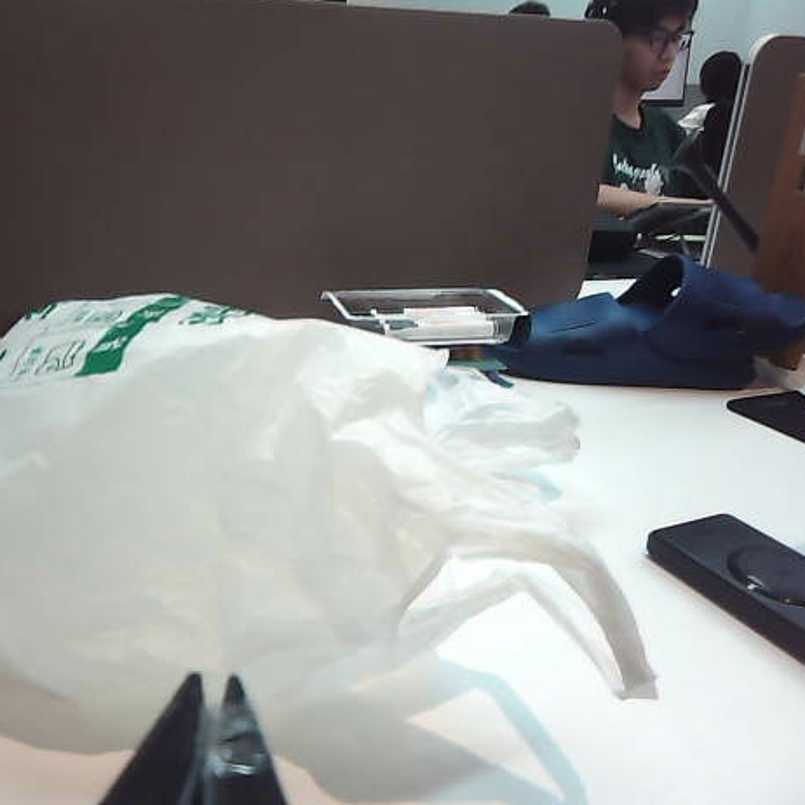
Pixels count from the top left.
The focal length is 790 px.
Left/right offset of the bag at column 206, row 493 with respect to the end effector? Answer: Left 2.7 cm.
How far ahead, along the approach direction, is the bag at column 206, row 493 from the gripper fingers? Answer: 20.3 cm.
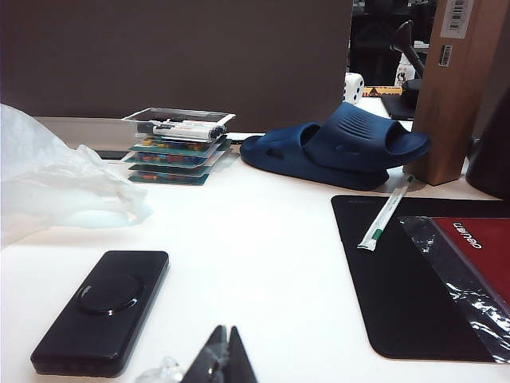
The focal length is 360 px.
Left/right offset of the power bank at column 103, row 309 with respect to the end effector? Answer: Left 12.7 cm.
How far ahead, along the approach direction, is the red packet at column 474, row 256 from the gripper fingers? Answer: 24.9 cm.
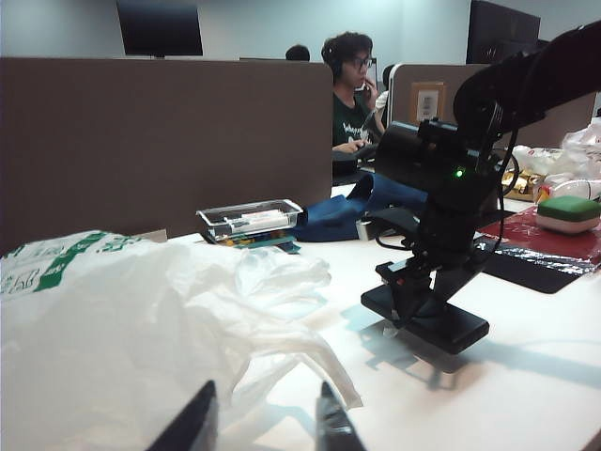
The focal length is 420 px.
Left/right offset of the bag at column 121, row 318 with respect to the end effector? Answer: Left 13.4 cm.
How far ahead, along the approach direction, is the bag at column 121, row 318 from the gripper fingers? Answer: 18.4 cm.
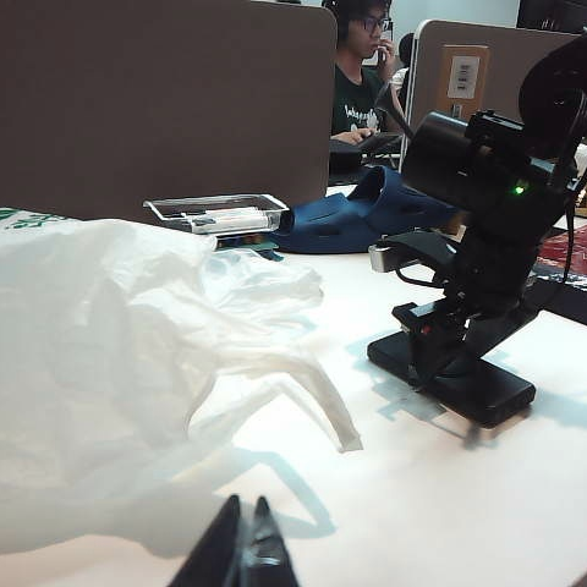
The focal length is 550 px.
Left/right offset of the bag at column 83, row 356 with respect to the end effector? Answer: Left 11.2 cm.
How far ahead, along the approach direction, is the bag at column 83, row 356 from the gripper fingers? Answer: 18.6 cm.
